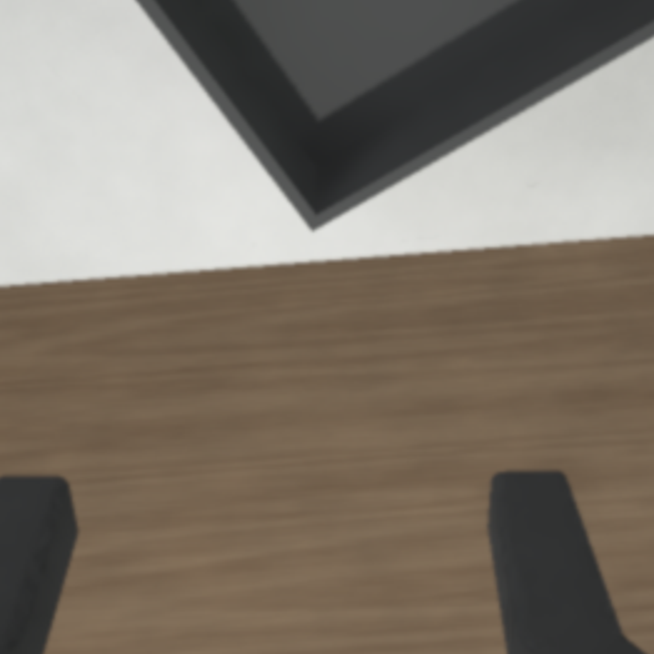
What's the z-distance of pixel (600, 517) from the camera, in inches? It's about 30.6 in away.
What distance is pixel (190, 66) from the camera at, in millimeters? Approximately 340 mm.
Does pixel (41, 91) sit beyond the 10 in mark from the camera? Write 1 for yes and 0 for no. 1
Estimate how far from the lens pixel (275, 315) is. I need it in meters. Its depth is about 1.013 m.
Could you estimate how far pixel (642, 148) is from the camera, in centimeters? Maybe 40.2 cm.
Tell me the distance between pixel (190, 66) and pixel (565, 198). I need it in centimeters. 15.4 cm or so.
